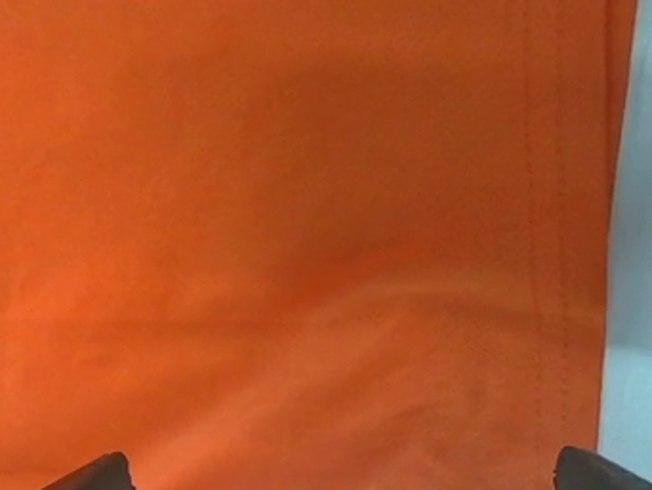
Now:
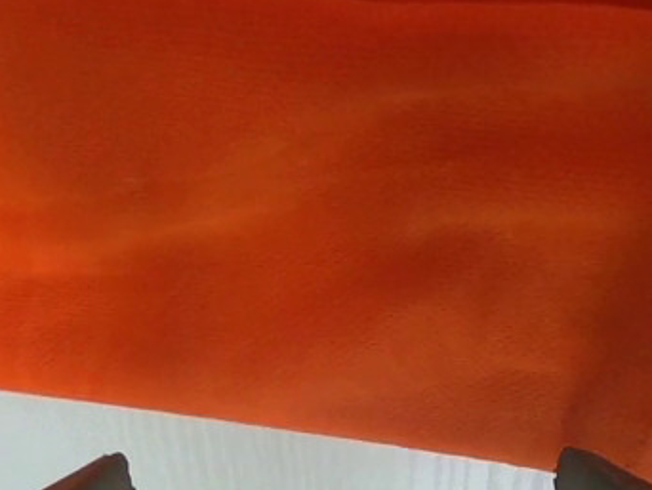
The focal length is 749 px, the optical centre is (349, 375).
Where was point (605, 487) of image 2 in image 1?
on the gripper
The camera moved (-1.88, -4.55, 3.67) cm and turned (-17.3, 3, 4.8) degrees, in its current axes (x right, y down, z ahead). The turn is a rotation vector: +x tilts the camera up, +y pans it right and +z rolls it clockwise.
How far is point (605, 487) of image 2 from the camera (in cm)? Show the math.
Same point in image 1: it moves with the camera, so can't triangulate
Depth by eye ≈ 12.3 cm
